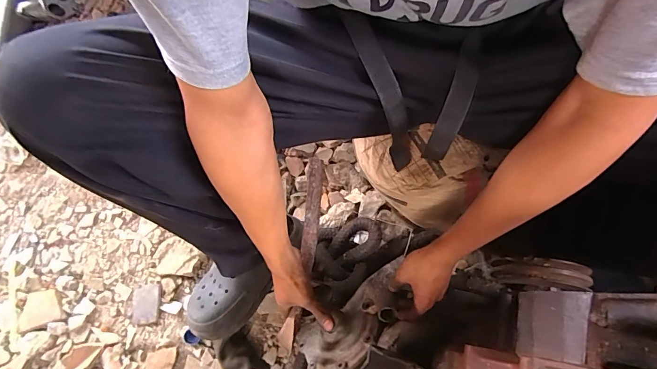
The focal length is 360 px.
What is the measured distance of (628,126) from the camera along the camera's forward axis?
274 millimetres

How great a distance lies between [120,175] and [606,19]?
16.71 inches

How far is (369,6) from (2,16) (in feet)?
3.21

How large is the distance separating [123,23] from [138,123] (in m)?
0.09

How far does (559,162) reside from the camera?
1.022 ft

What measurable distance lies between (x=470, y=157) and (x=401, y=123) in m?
0.17

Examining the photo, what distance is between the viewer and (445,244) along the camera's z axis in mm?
451

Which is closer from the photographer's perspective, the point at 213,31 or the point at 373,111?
the point at 213,31

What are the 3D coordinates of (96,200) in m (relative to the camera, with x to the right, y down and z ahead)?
(-0.510, 0.035, 0.810)

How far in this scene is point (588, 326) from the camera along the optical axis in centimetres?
27.1

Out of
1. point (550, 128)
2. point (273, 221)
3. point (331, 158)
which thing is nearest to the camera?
point (550, 128)

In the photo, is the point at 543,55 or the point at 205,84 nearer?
the point at 205,84

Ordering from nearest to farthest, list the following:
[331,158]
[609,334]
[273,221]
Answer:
[609,334], [273,221], [331,158]

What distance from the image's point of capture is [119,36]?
0.33 metres

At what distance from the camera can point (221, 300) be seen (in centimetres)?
61.4

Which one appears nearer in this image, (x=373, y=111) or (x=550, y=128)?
(x=550, y=128)

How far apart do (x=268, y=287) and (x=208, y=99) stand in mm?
447

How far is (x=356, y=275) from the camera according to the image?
0.67m

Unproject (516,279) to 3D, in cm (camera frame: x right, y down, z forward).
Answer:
(26.6, 13.5, 50.5)

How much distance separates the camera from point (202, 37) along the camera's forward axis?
0.877 feet

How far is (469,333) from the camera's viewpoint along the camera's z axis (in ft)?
1.70

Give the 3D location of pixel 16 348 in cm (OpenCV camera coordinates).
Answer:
(-59.5, 31.4, 70.2)

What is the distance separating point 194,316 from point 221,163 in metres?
0.36
